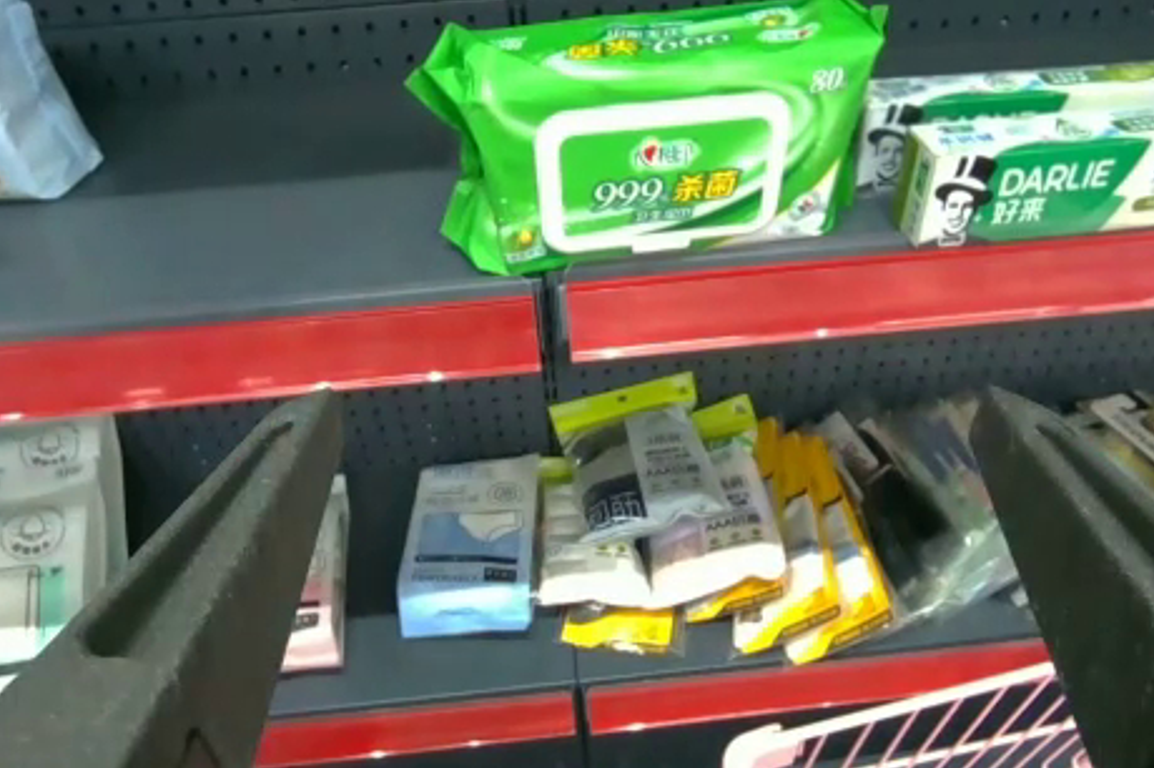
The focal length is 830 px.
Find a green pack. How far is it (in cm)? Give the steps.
Pixel: (1052, 174)
Edges: (1123, 111), (1134, 226)
Apparent span = √((1134 − 1123)² + (226 − 111)²) = 116 px
Actual span ≈ 5.8 cm
Distance = focal length × actual span / apparent span = 830 × 5.8 / 116 = 41.5 cm
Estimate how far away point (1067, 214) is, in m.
0.428
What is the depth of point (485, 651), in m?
0.746
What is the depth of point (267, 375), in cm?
42.2
